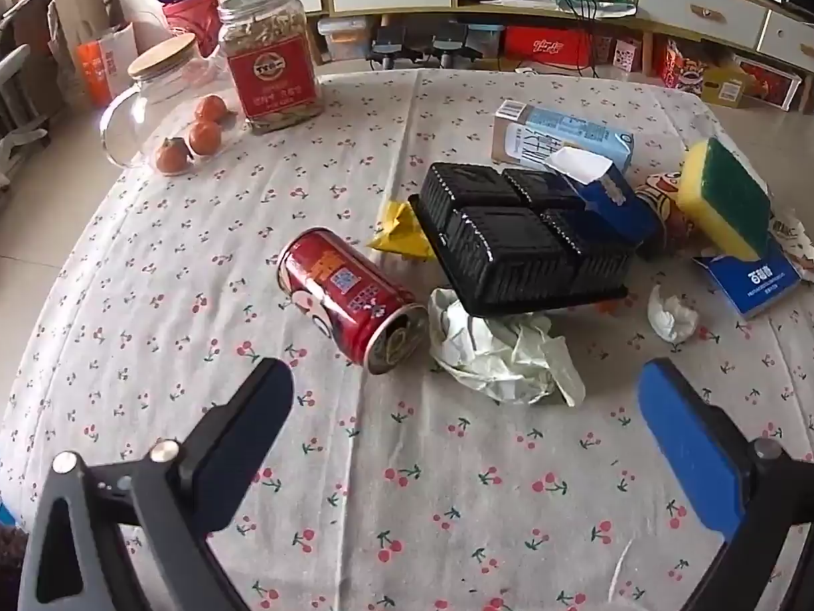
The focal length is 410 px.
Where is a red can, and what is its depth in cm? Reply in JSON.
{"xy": [375, 319], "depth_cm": 20.2}
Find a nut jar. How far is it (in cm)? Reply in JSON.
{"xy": [264, 23], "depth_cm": 32.9}
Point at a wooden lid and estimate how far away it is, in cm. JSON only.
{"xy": [171, 53], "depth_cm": 30.0}
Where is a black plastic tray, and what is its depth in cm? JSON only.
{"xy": [475, 307], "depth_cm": 20.4}
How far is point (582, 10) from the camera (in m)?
1.02
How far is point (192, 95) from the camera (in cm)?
34.3
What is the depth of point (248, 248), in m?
0.30
